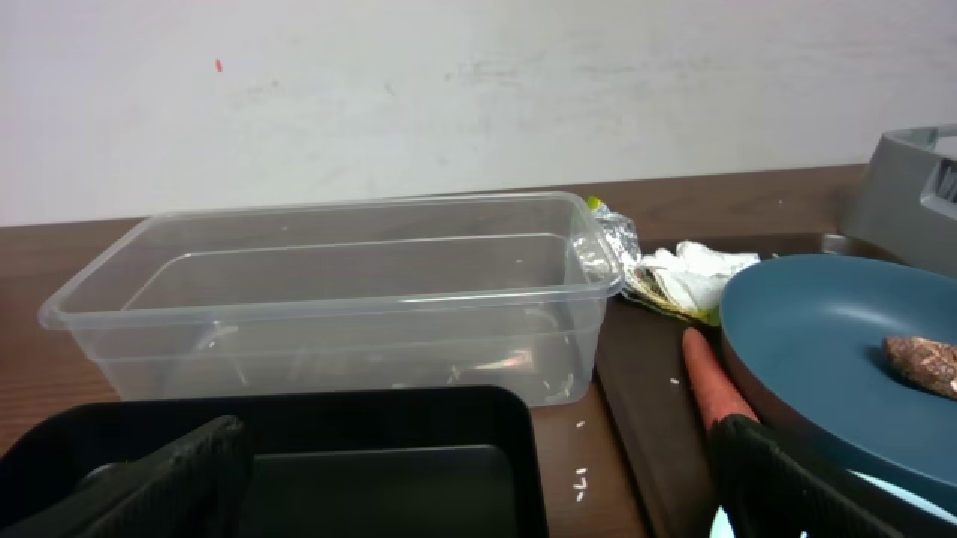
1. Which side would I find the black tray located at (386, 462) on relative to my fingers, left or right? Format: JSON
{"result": "left"}
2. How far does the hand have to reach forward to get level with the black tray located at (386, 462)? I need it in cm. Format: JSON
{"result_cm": 13.0}
